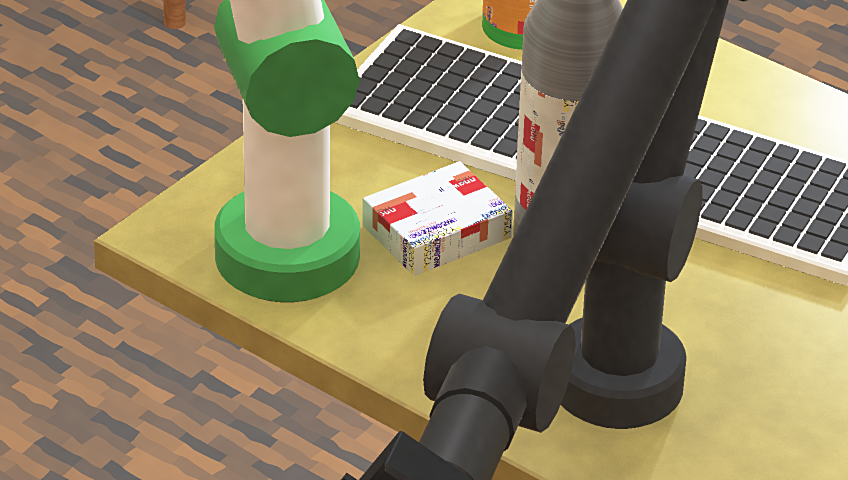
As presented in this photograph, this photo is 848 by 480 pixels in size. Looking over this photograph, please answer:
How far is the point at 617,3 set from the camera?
213.3 cm

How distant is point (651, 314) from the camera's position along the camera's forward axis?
81.38 inches

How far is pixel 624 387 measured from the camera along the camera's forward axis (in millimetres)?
2083

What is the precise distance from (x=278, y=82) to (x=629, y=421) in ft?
1.095

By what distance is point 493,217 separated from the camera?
7.349 ft

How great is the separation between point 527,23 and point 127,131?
1.599m

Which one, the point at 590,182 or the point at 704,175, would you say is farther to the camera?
the point at 704,175

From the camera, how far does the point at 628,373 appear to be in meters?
2.092

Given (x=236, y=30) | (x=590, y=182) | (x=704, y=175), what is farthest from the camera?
(x=704, y=175)

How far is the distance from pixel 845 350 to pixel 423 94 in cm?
41.1

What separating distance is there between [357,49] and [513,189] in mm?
1542

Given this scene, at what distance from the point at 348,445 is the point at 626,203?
4.241 ft

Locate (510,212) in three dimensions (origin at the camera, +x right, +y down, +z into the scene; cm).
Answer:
(6.4, -2.0, 224.7)

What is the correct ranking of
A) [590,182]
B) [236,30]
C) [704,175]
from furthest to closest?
[704,175], [236,30], [590,182]

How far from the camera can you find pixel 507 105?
236.8 cm

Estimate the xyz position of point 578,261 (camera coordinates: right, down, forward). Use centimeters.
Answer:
(9.9, 1.4, 194.8)

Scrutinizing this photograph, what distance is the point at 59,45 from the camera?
3.825 meters

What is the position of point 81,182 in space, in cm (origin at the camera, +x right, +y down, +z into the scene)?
(-40.4, -6.8, 360.6)

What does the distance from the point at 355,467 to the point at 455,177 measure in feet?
3.286

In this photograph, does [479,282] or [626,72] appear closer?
[626,72]

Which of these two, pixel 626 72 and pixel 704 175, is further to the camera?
pixel 704 175

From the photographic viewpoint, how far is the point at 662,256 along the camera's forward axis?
2.003m

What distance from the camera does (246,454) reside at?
127.67 inches
